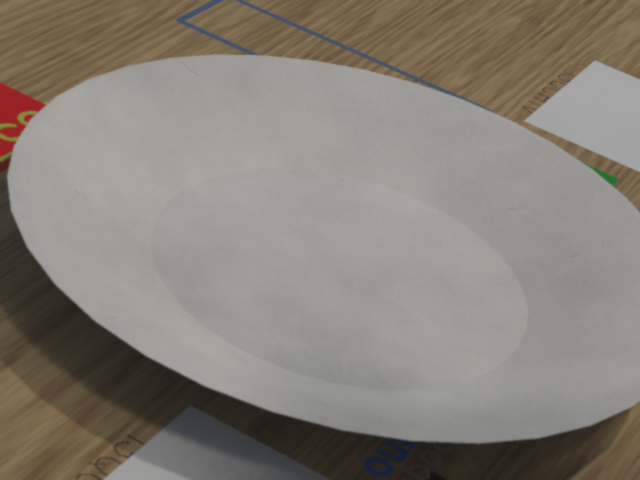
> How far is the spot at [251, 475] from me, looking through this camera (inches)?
16.1 in.
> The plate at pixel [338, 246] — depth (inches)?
19.5 in.
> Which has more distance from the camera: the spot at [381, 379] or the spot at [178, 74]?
The spot at [178, 74].
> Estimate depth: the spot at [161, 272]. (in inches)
18.3 in.
